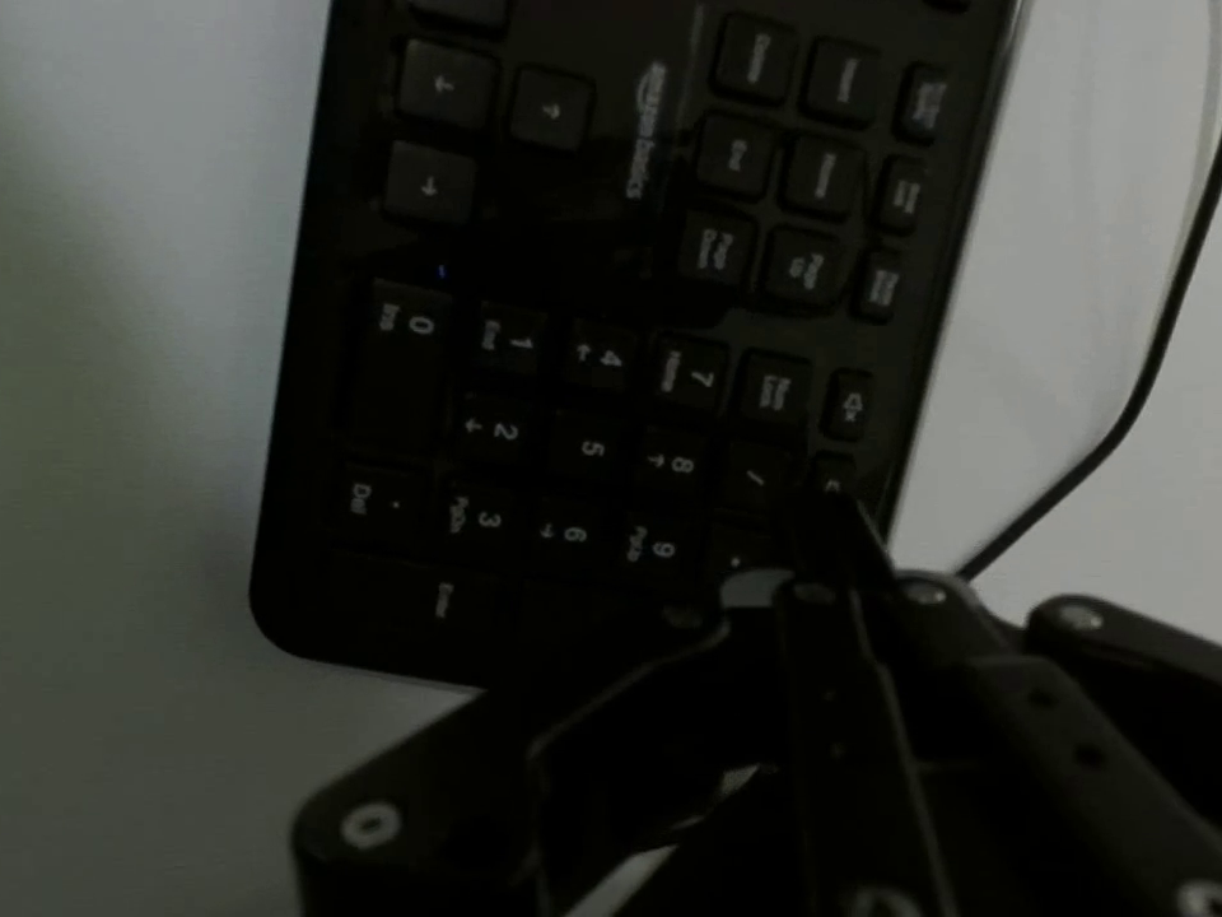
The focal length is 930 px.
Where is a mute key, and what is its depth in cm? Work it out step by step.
Location: (849, 405)
Opposite edges: (840, 440), (854, 371)
Apparent size = √((854 - 840)² + (440 - 371)²) = 70 px
True size ≈ 1.5 cm
Distance from the camera = focal length × true size / apparent size = 930 × 1.5 / 70 = 19.9 cm
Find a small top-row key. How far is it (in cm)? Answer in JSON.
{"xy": [831, 471], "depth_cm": 20.6}
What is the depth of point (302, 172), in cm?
19.2
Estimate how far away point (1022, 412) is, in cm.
24.0
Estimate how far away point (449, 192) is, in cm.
18.3
